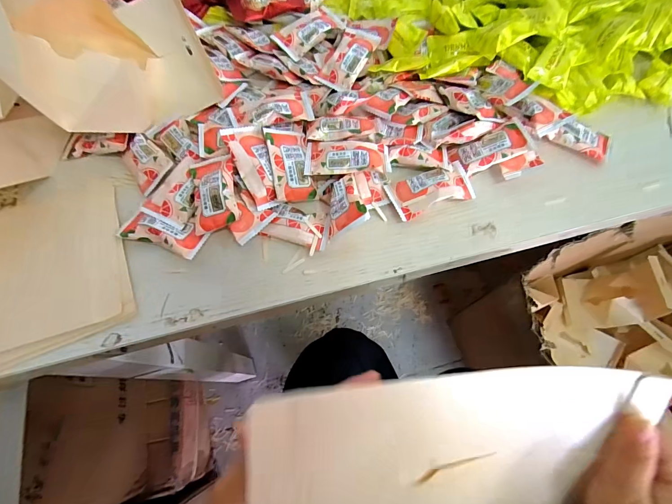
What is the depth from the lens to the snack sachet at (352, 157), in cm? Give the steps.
Opposite edges: (305, 160), (387, 156)
Real size across the line of sight ≈ 7.3 cm
Apparent size = sqrt((387 - 305)^2 + (160 - 156)^2) = 82 px
Focal length ≈ 340 px
Depth = focal length * real size / apparent size = 340 * 7.3 / 82 = 30.3 cm
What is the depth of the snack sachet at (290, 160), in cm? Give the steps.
Opposite edges: (283, 129), (298, 201)
Real size across the line of sight ≈ 6.6 cm
Apparent size = sqrt((298 - 283)^2 + (201 - 129)^2) = 74 px
Depth = focal length * real size / apparent size = 340 * 6.6 / 74 = 30.3 cm
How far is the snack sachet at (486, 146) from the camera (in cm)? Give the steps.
Opposite edges: (452, 163), (524, 131)
Real size across the line of sight ≈ 7.3 cm
Apparent size = sqrt((524 - 452)^2 + (163 - 131)^2) = 79 px
Depth = focal length * real size / apparent size = 340 * 7.3 / 79 = 31.4 cm
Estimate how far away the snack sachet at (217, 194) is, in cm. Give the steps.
Opposite edges: (210, 158), (218, 229)
Real size across the line of sight ≈ 6.0 cm
Apparent size = sqrt((218 - 210)^2 + (229 - 158)^2) = 71 px
Depth = focal length * real size / apparent size = 340 * 6.0 / 71 = 28.7 cm
